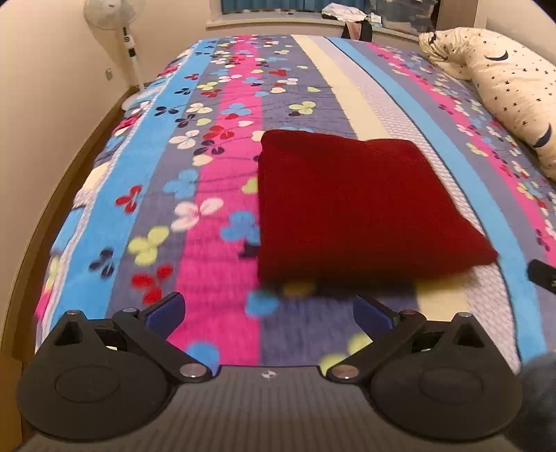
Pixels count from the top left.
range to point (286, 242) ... 282mm
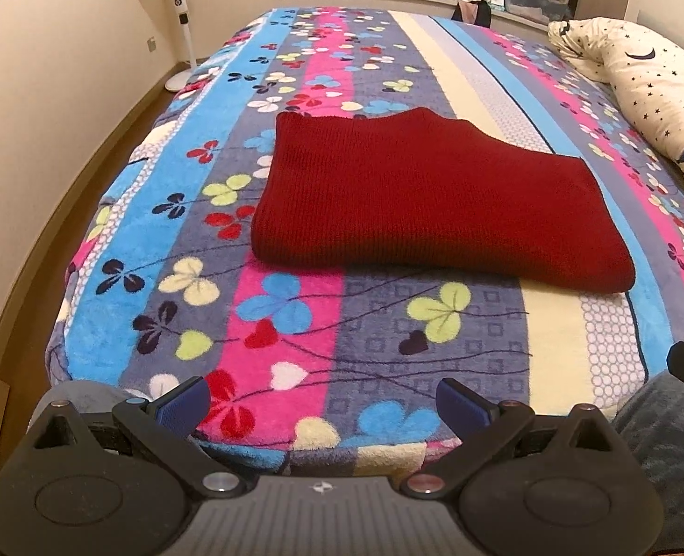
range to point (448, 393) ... 126mm
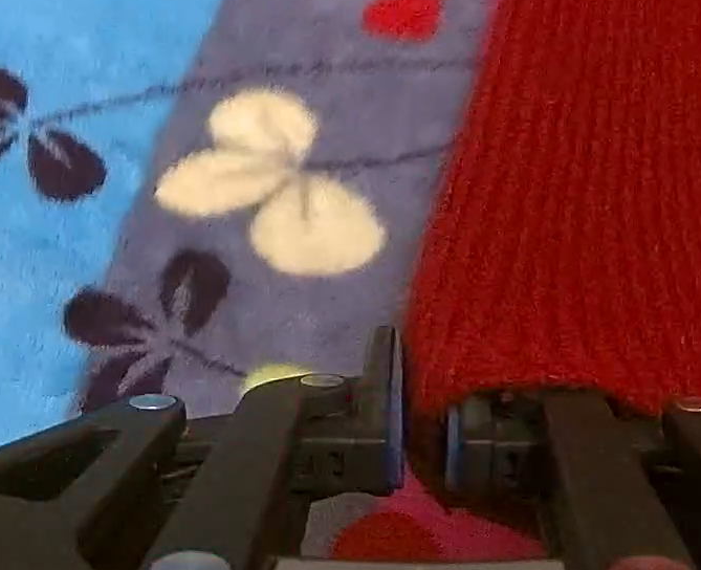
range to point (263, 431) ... 94mm
